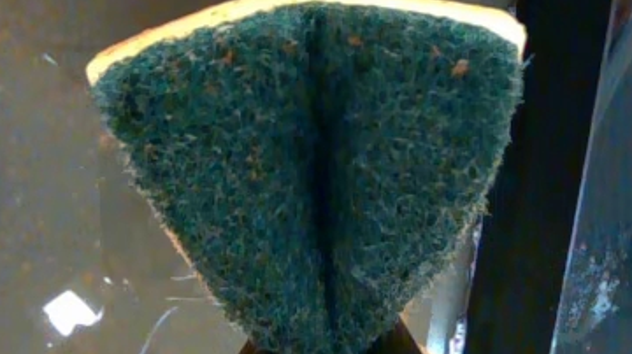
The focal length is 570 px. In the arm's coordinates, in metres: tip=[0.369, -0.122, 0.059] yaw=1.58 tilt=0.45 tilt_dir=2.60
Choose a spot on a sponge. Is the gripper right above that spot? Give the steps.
Sponge: at (316, 170)
Spot straight below the gripper: (325, 318)
Gap right in the image ~ -0.006 m
Gap up in the image ~ 0.028 m
Image right, in the arm's axes = (cos(yaw), sin(yaw)) = (cos(1.58), sin(1.58)) = (-0.009, 1.000)
Image up, in the arm's axes = (-sin(yaw), cos(yaw)) = (-1.000, -0.009)
Move = gap right * image right + gap up * image up = -0.006 * (-0.009, 1.000) + 0.028 * (-1.000, -0.009) = (-0.028, -0.006) m
Goal = tip + move = (0.369, -0.122) + (-0.028, -0.006) = (0.341, -0.128) m
Length of the move = sqrt((-0.028)**2 + (-0.006)**2) = 0.029 m
Lined up (within 0.02 m)? 0.029 >= 0.02, so no
